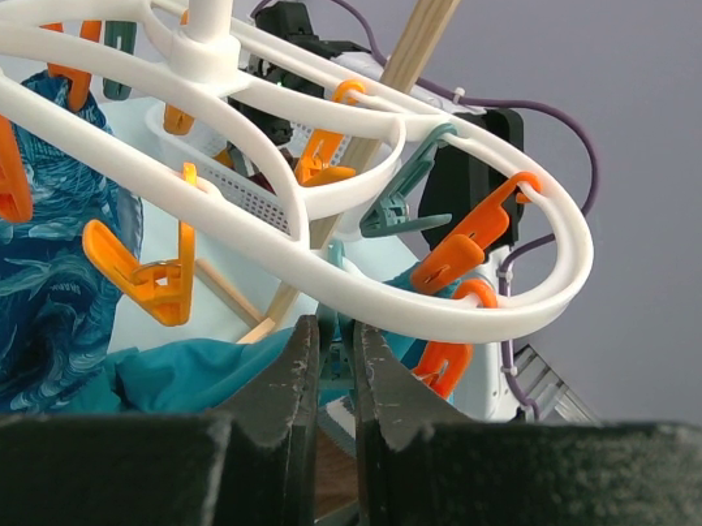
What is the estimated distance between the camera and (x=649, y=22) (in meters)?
0.627

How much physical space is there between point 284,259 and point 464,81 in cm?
76.6

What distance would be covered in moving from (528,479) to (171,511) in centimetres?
2.2

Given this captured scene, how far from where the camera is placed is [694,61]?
2.014ft

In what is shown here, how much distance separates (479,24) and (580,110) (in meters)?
0.197

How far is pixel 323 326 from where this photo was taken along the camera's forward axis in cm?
14.0

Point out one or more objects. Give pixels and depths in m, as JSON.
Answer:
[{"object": "grey-teal clip", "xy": [337, 343], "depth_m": 0.139}]

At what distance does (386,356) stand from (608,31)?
0.716 meters

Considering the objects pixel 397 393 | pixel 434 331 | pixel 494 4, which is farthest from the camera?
pixel 494 4

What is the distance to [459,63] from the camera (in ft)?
2.618

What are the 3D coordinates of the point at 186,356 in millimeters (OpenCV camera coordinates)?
(-176, 98, 524)

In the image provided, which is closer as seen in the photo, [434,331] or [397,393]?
[397,393]

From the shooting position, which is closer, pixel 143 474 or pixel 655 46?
pixel 143 474

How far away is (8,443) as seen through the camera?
3.2 centimetres

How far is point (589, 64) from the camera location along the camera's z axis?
68.7cm

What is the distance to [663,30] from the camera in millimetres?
621

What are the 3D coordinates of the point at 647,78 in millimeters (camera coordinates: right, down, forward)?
(380, -237, 649)

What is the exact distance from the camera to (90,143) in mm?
127
